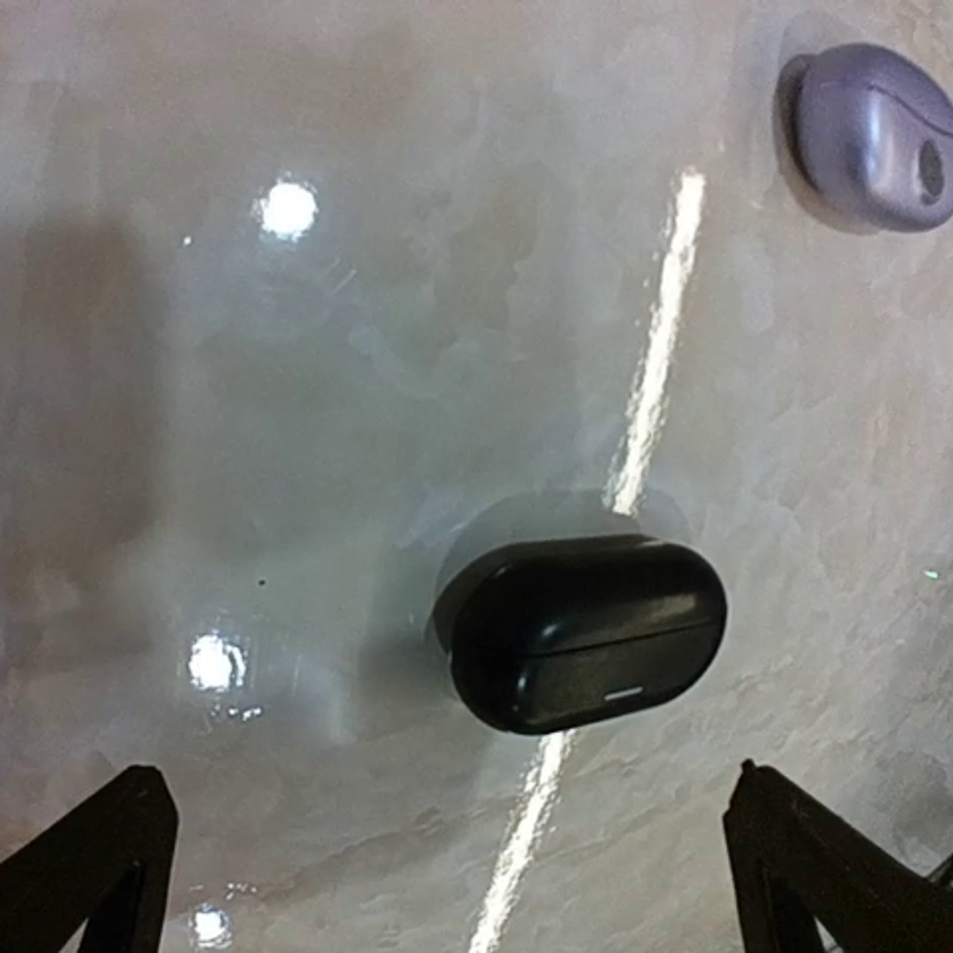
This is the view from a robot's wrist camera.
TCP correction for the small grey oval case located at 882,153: 10 cm right, 10 cm up.
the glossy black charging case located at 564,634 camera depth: 12 cm.
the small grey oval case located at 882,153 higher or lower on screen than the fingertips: Higher.
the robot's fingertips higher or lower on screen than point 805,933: Higher.
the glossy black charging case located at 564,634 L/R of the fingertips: Right.
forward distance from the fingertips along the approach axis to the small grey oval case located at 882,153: 8 cm.
